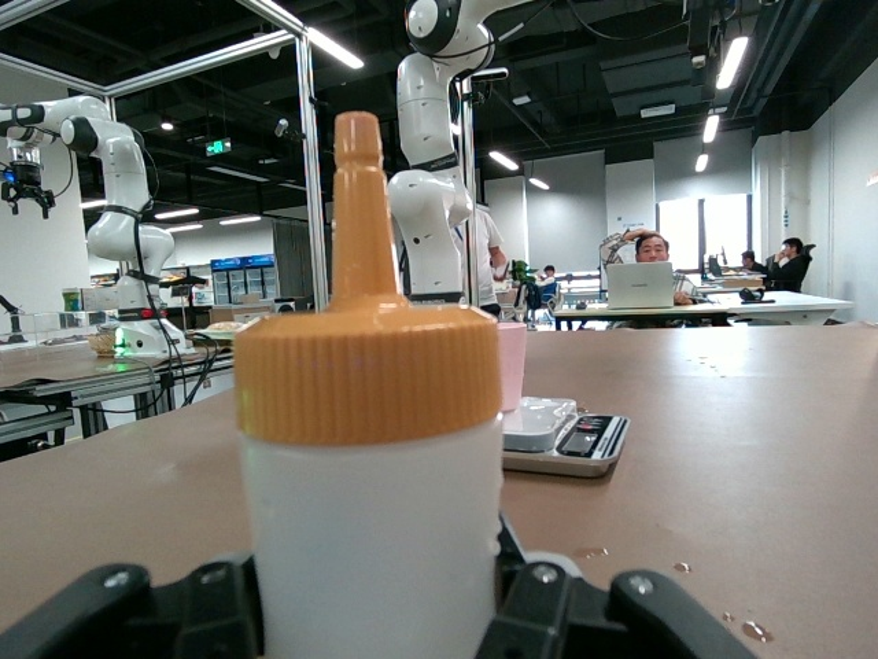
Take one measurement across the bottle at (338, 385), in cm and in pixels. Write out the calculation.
Actual span ≈ 5.0 cm
Endpoints: (236, 385), (498, 385)
Apparent span = 498 − 236 = 262 px
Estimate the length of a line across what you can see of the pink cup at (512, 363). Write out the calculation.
Actual span ≈ 8.6 cm
Endpoints: (512, 323), (512, 409)
Apparent span = 409 − 323 = 86 px
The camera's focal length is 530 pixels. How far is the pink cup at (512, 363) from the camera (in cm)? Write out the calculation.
Depth = focal length × actual span ÷ apparent span = 530 × 8.6 ÷ 86 = 53.0 cm
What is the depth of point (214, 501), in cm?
43.1
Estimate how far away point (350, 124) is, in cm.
11.1
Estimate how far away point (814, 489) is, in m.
0.394
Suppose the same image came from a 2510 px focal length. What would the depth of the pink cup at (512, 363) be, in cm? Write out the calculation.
Depth = focal length × actual span ÷ apparent span = 2510 × 8.6 ÷ 86 = 251.0 cm
